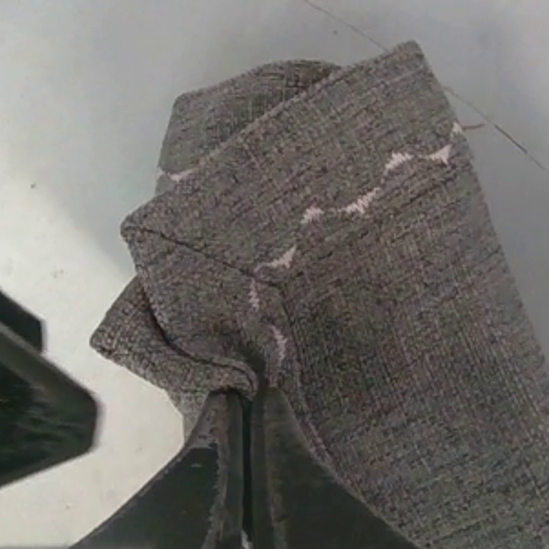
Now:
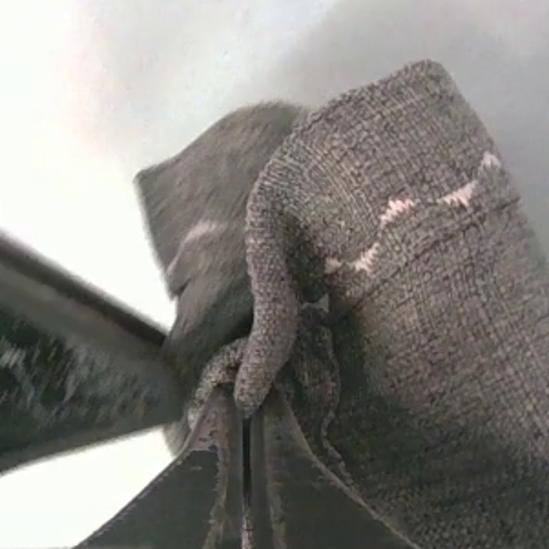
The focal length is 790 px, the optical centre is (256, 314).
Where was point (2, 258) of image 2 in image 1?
moved
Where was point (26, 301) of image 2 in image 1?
moved
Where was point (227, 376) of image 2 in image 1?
moved
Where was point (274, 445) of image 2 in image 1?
on the gripper
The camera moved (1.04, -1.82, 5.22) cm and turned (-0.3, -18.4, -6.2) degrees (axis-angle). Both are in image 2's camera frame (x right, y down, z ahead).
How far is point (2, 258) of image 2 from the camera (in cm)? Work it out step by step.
Match in image 1: it moved, so can't triangulate
Depth by eye ≈ 13.0 cm
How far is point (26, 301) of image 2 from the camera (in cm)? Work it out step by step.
Match in image 1: it moved, so can't triangulate
Depth by eye ≈ 12.6 cm
